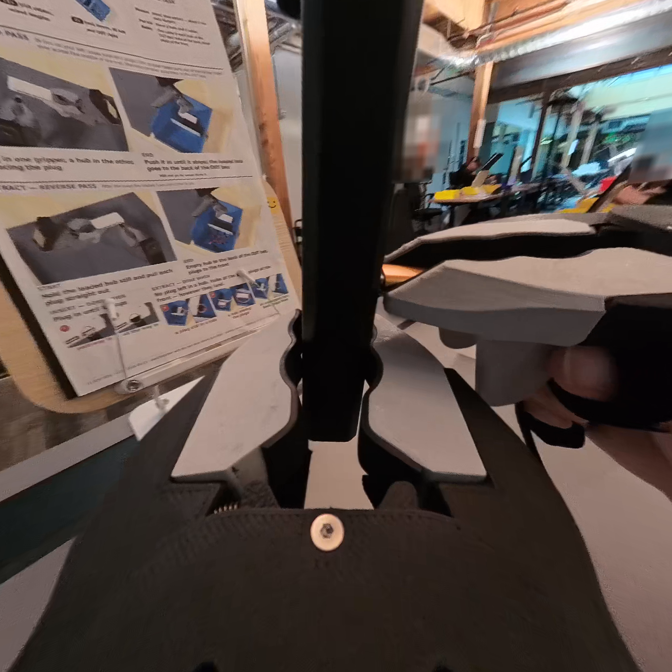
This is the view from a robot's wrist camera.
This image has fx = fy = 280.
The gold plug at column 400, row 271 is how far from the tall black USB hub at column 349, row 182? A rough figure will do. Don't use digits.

Forty-one millimetres

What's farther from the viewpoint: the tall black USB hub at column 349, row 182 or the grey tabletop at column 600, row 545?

The grey tabletop

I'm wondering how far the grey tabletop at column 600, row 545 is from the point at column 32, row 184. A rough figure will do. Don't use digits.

Six hundred twenty-six millimetres

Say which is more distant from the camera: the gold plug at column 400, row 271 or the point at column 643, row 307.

The gold plug at column 400, row 271

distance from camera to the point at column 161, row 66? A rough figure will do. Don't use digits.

Three hundred twenty millimetres

